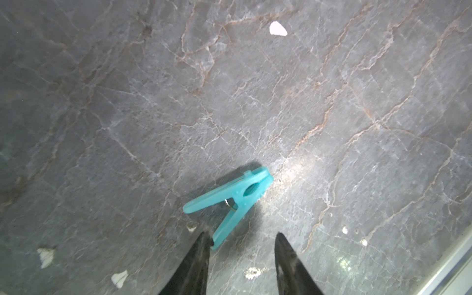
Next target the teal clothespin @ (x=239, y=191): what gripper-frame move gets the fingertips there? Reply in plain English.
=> Expressed in the hand's own frame, the displacement to the teal clothespin @ (x=239, y=191) is 0.0 centimeters to the right, 2.0 centimeters up and 1.5 centimeters forward.
